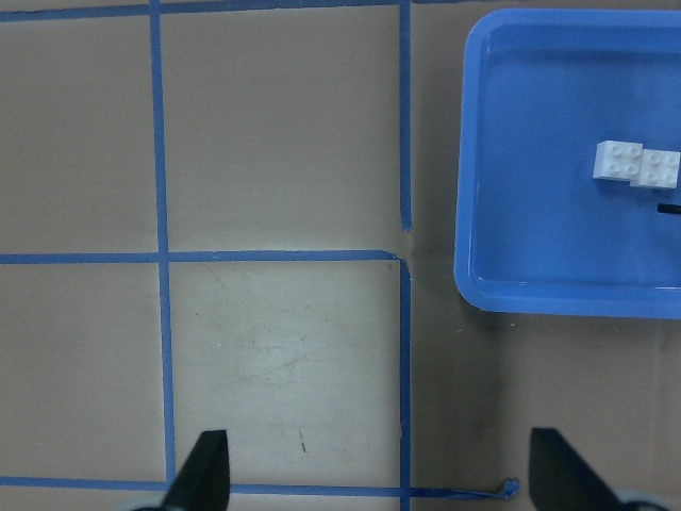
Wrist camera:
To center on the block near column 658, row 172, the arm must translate right.
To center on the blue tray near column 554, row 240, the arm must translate right.
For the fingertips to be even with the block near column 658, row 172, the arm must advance 12 inches.
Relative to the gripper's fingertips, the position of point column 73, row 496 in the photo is lower.
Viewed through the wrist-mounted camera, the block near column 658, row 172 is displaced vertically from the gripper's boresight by 4 inches up.
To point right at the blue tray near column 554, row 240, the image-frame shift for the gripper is up.
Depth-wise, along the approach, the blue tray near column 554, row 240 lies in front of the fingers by 12 inches.
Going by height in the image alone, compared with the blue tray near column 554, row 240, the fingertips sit lower.
